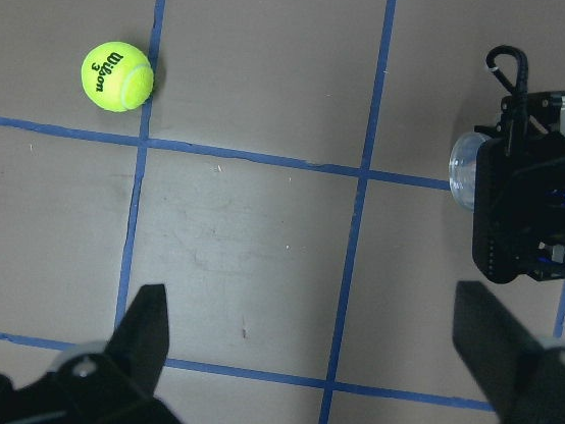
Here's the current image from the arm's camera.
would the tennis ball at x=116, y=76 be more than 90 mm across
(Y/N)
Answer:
N
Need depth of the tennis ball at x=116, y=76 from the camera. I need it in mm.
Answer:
The tennis ball at x=116, y=76 sits about 437 mm away.
